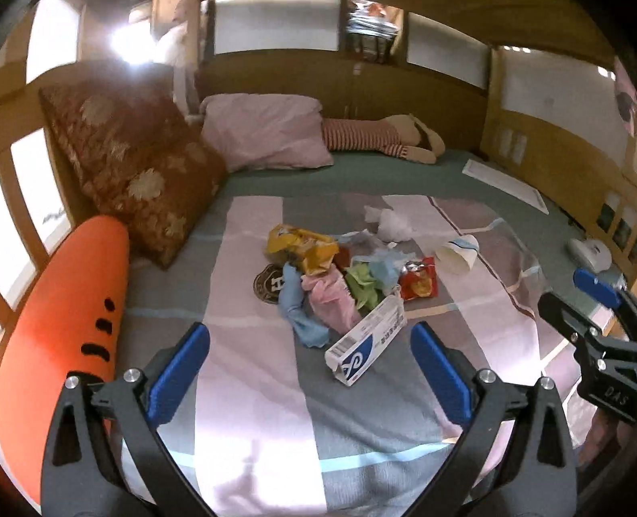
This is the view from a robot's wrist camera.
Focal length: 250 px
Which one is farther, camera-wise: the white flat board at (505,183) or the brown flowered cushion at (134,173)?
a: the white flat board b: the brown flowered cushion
a
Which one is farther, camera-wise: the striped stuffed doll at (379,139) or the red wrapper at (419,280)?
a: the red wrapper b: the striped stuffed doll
b
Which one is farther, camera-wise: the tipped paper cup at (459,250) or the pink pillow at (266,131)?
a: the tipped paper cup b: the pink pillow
b
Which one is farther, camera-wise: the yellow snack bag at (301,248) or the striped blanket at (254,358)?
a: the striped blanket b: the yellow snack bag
b
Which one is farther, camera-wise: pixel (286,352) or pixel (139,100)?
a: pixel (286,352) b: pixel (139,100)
b
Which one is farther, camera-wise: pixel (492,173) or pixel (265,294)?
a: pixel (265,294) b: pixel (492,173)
b
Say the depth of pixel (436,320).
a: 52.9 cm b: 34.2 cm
b
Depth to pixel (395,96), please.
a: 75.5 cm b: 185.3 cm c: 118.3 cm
c
